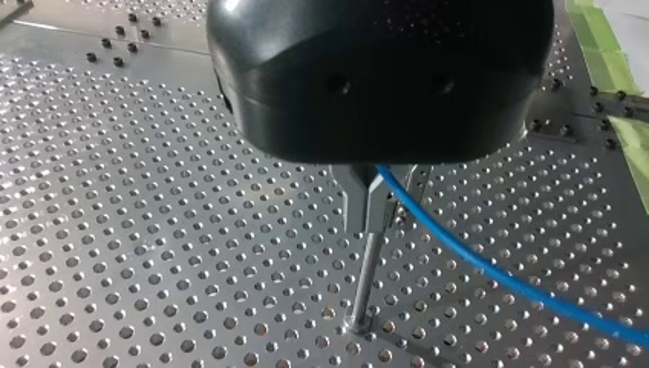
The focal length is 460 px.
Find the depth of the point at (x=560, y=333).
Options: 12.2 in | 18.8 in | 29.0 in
12.2 in

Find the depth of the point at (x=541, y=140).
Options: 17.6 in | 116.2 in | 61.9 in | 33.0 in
17.6 in

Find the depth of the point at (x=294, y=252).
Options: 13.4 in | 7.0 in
13.4 in

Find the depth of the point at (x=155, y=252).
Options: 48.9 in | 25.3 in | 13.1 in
13.1 in

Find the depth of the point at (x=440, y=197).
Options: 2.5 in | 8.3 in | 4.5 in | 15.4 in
15.4 in

